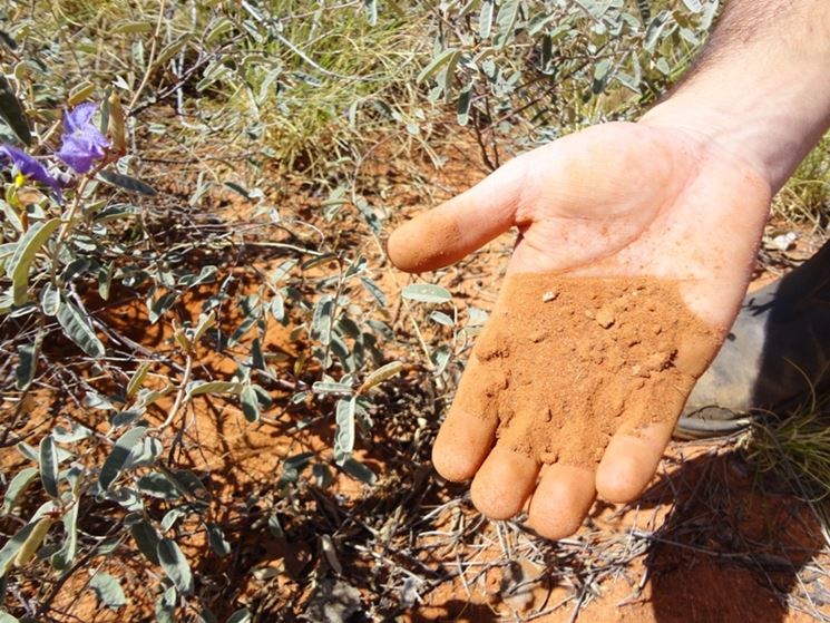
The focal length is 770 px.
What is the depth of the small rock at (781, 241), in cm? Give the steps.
Edges: (765, 247), (797, 237)
Real size ≈ 2.3 cm
Apparent size = √((797 − 765)² + (247 − 237)²) = 34 px
Depth = focal length × real size ÷ apparent size = 770 × 2.3 ÷ 34 = 52.1 cm
